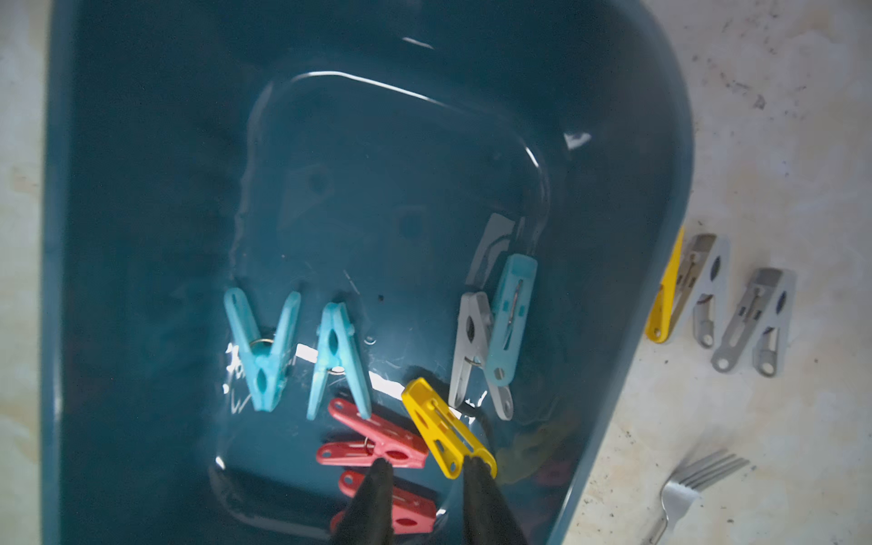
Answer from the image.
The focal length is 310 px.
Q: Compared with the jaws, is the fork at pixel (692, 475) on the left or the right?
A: right
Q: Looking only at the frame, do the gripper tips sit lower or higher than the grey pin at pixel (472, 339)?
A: lower
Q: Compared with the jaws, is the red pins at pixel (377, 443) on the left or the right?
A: left
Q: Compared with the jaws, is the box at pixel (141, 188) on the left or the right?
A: left
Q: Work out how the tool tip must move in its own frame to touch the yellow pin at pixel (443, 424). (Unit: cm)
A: 0.5 cm to the right, 3.8 cm down and 4.4 cm forward
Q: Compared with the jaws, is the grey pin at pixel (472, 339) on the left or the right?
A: right
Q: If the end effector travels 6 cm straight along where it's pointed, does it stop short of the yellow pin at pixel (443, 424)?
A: no
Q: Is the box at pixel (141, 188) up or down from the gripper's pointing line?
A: up
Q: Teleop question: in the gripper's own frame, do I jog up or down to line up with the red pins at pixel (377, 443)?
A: down
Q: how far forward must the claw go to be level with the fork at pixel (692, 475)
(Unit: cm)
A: 5.5 cm
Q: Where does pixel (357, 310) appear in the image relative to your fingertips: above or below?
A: above
